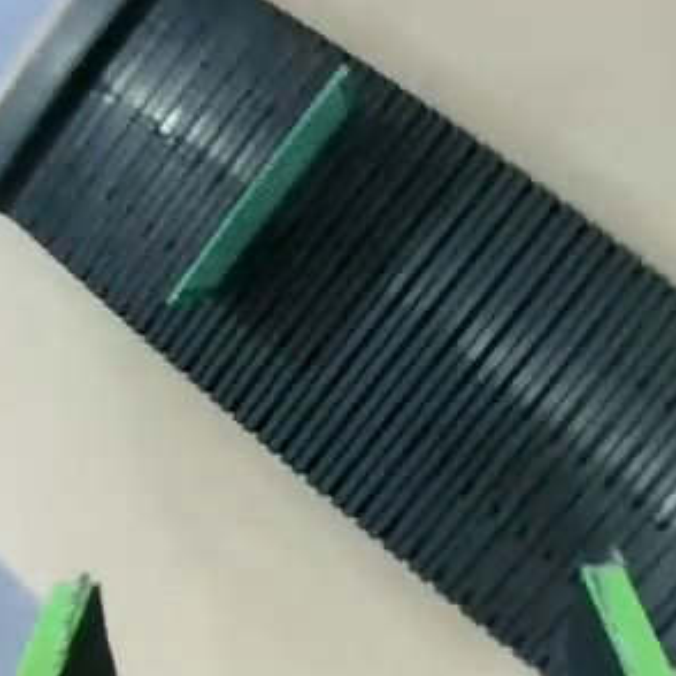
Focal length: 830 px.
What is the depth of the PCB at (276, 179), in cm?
37.3
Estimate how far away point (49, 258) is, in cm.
44.7
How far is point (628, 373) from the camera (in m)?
0.355
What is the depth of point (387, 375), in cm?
38.1
